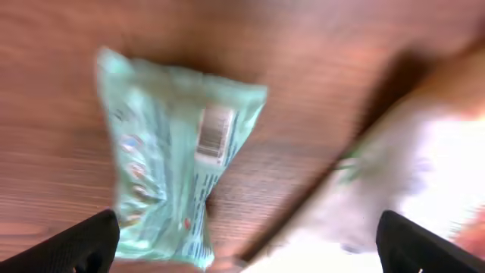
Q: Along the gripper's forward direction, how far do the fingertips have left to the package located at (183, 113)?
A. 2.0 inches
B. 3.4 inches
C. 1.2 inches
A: A. 2.0 inches
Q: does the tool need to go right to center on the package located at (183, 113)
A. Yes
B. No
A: B. No
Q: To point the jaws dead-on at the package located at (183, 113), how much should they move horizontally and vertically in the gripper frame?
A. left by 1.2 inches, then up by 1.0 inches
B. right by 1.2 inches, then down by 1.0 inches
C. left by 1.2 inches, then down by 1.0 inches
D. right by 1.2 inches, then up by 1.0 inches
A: A. left by 1.2 inches, then up by 1.0 inches
